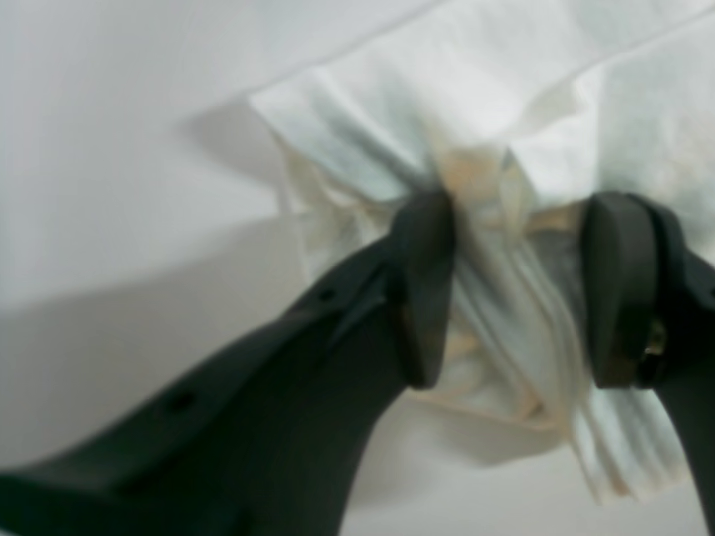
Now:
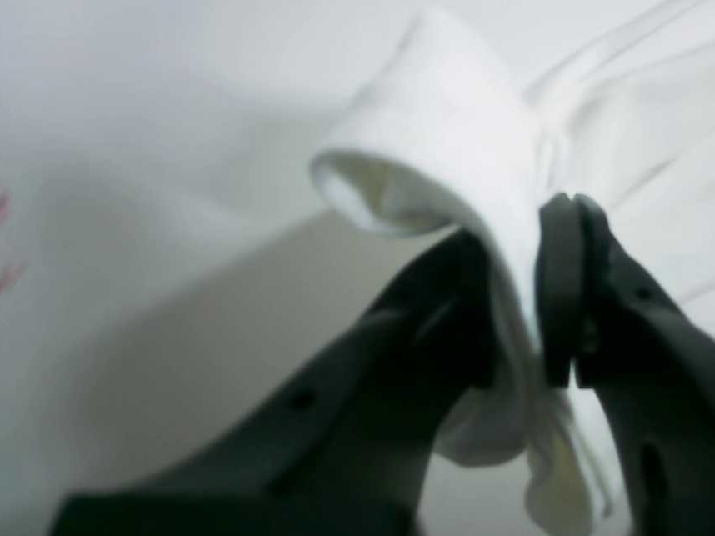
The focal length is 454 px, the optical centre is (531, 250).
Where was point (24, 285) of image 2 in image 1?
out of view
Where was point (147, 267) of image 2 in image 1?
out of view
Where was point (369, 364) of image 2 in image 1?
on the gripper
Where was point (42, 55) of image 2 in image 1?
out of view
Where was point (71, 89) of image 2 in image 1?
out of view
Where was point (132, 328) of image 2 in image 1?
out of view
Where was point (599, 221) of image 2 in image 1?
on the gripper
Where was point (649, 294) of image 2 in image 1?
on the gripper
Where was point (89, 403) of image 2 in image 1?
out of view
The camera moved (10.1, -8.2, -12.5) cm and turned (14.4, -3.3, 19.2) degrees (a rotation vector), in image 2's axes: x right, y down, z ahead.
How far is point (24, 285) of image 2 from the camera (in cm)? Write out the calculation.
In image 1: out of view, so can't triangulate
Estimated depth ≈ 23.2 cm
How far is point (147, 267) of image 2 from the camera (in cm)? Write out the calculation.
In image 1: out of view, so can't triangulate
Estimated depth ≈ 23.4 cm
